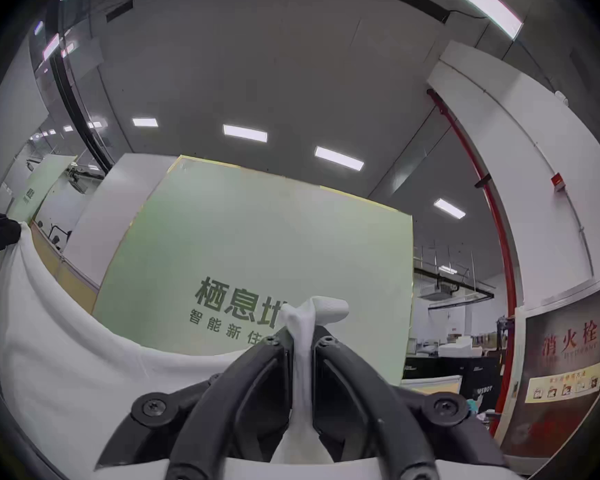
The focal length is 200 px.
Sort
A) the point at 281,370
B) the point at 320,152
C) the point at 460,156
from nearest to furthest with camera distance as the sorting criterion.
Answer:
the point at 281,370 < the point at 460,156 < the point at 320,152

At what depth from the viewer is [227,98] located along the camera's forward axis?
10.981 feet

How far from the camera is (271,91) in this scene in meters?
3.12

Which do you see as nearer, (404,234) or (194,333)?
(194,333)

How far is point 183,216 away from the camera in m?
0.66

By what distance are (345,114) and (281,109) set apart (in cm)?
131.6

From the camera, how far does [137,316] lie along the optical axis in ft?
1.54

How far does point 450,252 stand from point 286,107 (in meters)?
6.44

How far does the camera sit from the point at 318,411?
74 millimetres

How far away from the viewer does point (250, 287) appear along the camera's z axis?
1.915ft

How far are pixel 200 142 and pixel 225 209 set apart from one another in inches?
207.43

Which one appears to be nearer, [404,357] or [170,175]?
[404,357]

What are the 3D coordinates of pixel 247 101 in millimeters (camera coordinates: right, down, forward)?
(-1089, -2912, 3367)

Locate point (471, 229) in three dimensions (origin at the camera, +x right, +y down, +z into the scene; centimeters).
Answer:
(486.3, -34.0, 417.7)

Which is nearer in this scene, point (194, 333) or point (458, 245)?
point (194, 333)

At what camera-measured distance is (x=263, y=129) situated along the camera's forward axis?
13.126 feet

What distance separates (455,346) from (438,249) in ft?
14.10

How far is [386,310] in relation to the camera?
23.59 inches

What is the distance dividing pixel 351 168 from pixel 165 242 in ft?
15.30

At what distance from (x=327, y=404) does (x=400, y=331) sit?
644 mm

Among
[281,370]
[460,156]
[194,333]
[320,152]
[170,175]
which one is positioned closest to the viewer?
[281,370]

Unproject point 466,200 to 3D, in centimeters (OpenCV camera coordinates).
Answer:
(384.6, -95.9, 343.5)

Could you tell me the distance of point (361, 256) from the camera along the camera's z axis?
2.231 feet
